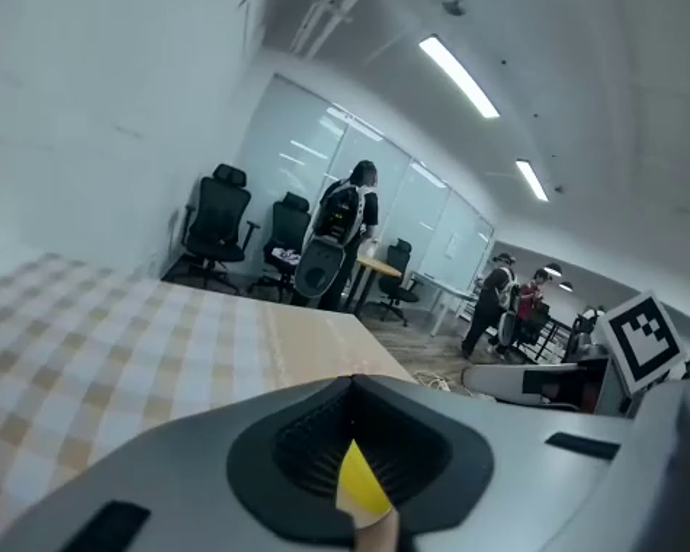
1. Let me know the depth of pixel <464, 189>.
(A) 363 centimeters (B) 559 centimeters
A
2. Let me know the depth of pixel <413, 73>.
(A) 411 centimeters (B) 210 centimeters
B
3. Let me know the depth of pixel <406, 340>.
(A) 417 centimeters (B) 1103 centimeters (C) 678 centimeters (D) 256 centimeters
D
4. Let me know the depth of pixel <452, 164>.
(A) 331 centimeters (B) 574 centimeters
A
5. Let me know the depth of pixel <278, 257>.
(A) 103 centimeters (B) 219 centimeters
B
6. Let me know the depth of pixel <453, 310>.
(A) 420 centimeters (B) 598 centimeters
A
